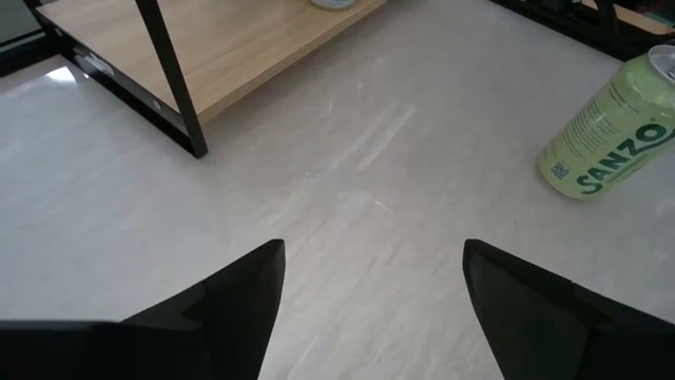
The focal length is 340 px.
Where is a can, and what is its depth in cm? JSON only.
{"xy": [619, 131], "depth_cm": 24.5}
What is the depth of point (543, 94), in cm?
39.8
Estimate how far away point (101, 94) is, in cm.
31.0
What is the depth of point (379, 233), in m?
0.270
